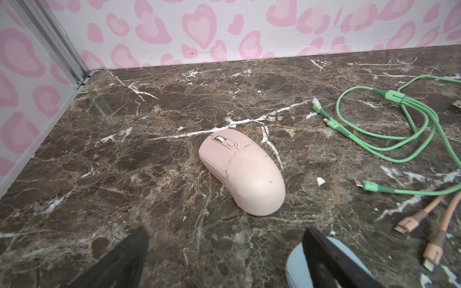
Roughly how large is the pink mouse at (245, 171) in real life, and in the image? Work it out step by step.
True size ≈ 10.8 cm
Edges: (213, 133), (277, 209)
Apparent size = sqrt((277 - 213)^2 + (209 - 133)^2) = 99 px
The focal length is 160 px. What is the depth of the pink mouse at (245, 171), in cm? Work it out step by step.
Depth = focal length * true size / apparent size = 160 * 10.8 / 99 = 17.5 cm
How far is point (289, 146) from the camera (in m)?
0.22
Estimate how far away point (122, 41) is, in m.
0.35
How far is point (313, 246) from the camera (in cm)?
8.7
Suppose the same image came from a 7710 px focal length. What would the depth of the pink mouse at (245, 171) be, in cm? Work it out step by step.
Depth = focal length * true size / apparent size = 7710 * 10.8 / 99 = 841.1 cm
